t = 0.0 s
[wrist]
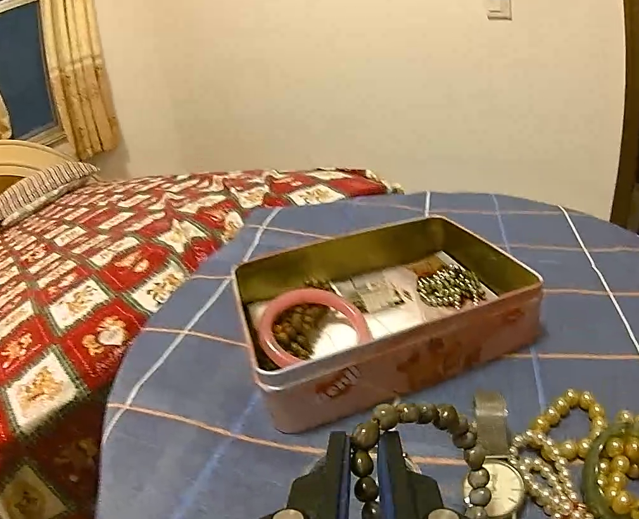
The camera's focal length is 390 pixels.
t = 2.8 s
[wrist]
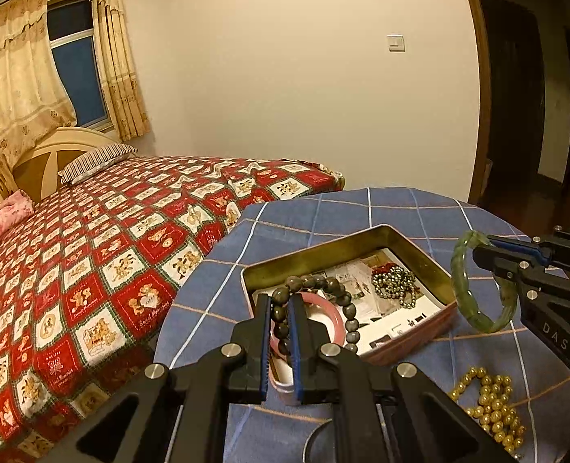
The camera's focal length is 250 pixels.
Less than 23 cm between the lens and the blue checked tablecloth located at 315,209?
No.

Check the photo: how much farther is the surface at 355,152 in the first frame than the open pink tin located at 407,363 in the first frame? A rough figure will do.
Around 151 cm.

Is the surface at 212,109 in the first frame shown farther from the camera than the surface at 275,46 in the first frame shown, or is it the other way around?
The surface at 212,109 in the first frame shown.

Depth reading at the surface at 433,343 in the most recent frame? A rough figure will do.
Around 20 cm.

